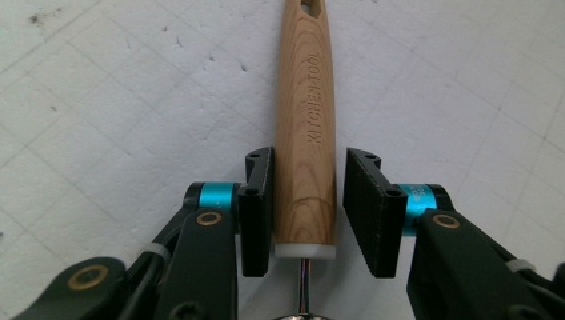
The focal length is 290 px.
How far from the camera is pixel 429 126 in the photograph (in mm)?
129

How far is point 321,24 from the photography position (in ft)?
0.401

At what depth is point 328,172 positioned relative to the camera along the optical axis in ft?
0.284

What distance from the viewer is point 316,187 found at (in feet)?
0.275

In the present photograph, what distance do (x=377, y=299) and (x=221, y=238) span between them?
0.072 m

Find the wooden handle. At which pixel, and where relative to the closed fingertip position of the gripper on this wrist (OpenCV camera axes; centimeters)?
[305, 134], offset (-0.2, -1.5, -2.5)

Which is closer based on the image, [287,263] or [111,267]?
[111,267]

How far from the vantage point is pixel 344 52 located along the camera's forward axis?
136 mm

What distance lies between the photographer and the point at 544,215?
12.2cm

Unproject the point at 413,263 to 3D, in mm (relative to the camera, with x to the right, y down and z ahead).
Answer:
(33, 26, 73)

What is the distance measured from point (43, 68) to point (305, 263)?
0.128 meters

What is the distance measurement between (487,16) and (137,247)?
0.199 metres

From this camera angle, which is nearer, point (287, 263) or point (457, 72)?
point (287, 263)

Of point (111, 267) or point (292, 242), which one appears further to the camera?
point (292, 242)

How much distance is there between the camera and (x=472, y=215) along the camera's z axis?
4.66 inches

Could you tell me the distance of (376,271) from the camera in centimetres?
7.6

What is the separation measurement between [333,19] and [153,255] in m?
0.130

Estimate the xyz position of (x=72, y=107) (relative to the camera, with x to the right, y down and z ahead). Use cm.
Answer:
(-8.3, -2.1, 11.4)
